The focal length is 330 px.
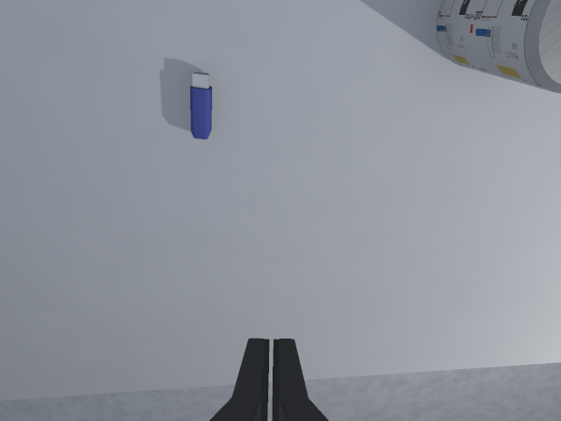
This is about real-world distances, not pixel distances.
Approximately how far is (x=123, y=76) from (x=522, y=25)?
0.268m

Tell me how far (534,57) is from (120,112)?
0.942 ft

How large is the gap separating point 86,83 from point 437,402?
2.072 meters

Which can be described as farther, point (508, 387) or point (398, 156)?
point (508, 387)

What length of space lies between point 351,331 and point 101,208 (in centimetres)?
32.9

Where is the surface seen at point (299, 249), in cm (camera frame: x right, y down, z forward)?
(2.1, 4.2, 36.4)

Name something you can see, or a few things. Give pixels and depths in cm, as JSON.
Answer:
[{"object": "plug", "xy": [201, 105], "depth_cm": 26.7}, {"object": "can", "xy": [504, 39], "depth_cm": 18.3}]

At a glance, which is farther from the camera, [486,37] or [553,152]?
[553,152]

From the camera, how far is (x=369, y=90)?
281 millimetres

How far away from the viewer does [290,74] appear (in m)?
0.272

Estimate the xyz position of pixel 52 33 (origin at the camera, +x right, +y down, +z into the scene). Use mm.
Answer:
(-171, -133, 251)

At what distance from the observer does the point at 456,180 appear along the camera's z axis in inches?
12.90

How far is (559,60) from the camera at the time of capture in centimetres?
17.0

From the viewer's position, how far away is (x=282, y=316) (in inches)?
16.37

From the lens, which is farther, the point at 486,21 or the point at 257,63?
the point at 257,63

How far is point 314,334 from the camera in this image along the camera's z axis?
0.436m

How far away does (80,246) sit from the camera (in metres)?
0.350

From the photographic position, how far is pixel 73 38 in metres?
0.253
